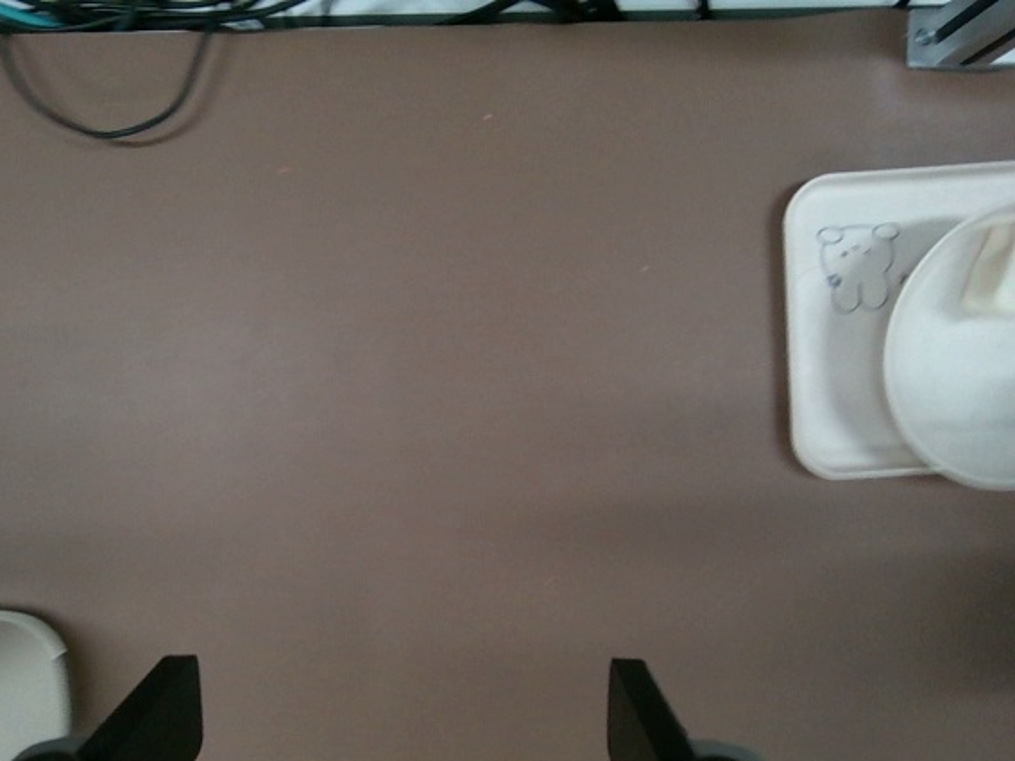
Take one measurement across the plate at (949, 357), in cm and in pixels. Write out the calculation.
Actual size ≈ 17.8 cm
Edge pixels: (949, 233), (949, 477)
Size in the image = 477 − 233 = 244 px
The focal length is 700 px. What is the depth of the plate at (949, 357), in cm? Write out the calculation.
Depth = focal length × actual size ÷ size in the image = 700 × 17.8 ÷ 244 = 51.1 cm
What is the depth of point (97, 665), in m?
0.54
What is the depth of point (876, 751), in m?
0.54
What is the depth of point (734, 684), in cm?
53.4
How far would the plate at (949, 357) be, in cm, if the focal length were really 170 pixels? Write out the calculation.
Depth = focal length × actual size ÷ size in the image = 170 × 17.8 ÷ 244 = 12.4 cm
